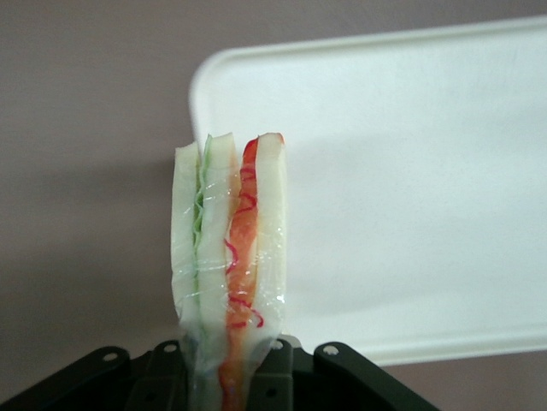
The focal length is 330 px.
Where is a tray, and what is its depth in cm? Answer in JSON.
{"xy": [402, 188], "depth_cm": 26.5}
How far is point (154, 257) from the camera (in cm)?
27.8
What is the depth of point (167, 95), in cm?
24.6
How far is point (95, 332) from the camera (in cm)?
29.5
